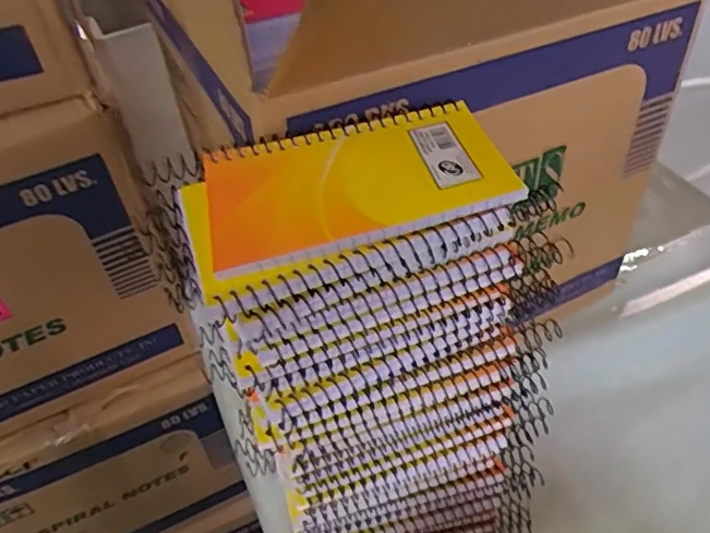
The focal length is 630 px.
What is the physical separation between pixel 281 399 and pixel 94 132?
29.4 cm

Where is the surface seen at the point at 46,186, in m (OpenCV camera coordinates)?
(-0.229, -0.060, 0.481)

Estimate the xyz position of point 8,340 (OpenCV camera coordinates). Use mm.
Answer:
(-296, 63, 560)

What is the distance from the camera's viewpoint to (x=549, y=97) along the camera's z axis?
0.372 meters

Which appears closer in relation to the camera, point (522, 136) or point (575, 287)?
point (522, 136)

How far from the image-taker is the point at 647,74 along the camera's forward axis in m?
0.400

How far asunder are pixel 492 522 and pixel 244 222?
0.911 feet

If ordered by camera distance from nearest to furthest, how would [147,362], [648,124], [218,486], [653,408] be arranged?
[648,124] → [653,408] → [147,362] → [218,486]

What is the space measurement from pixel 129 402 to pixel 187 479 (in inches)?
6.65

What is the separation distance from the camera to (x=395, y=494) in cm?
38.2

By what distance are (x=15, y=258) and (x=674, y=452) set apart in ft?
1.715

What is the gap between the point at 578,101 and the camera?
38.6 cm

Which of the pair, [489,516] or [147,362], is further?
[147,362]

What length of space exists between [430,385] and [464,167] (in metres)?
0.119

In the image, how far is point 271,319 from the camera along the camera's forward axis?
0.248 meters

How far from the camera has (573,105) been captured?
15.19 inches

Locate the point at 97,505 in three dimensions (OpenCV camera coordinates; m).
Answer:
(-0.291, 0.271, 0.743)

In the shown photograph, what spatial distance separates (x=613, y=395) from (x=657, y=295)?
0.432 ft

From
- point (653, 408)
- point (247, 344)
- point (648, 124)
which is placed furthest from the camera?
point (653, 408)

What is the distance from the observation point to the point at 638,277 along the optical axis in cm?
57.7

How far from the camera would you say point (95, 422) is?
649 millimetres

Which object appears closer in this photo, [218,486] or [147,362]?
[147,362]

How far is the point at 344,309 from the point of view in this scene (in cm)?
26.5
